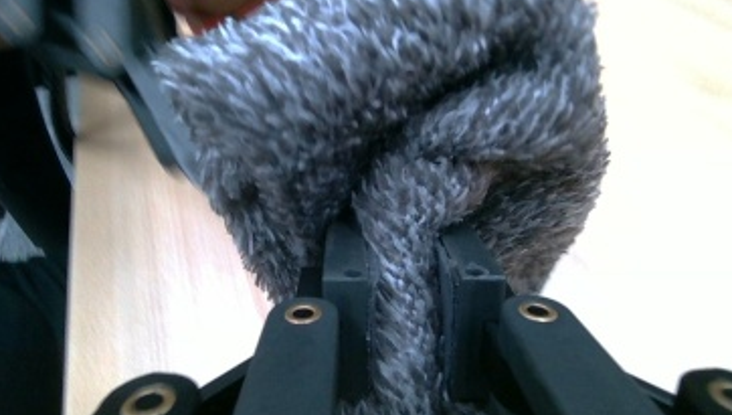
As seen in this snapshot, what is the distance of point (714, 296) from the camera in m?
0.17

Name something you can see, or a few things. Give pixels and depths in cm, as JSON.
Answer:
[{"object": "fluffy grey cloth", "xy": [405, 140], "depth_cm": 8.5}]

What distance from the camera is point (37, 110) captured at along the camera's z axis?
379 mm

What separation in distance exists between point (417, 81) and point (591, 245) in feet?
0.50

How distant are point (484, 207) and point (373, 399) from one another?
46 millimetres

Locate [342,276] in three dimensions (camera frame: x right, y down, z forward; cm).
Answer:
(-0.4, 1.2, 7.6)

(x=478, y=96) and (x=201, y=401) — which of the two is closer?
(x=201, y=401)

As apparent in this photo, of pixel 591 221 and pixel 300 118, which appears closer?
pixel 300 118

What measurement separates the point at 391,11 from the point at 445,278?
0.05 meters

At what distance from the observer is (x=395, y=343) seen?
8.0cm

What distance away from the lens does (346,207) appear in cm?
9.3

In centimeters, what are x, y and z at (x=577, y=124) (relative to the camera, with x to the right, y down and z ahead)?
(4.0, -1.6, 8.5)

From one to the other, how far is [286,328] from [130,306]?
0.17 m

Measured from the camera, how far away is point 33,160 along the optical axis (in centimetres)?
39.2

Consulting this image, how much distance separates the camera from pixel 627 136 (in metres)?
0.23

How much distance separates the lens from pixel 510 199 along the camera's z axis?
0.10 metres

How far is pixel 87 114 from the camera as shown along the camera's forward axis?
29.9 centimetres

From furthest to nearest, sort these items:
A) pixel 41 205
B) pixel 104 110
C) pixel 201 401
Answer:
pixel 41 205 → pixel 104 110 → pixel 201 401
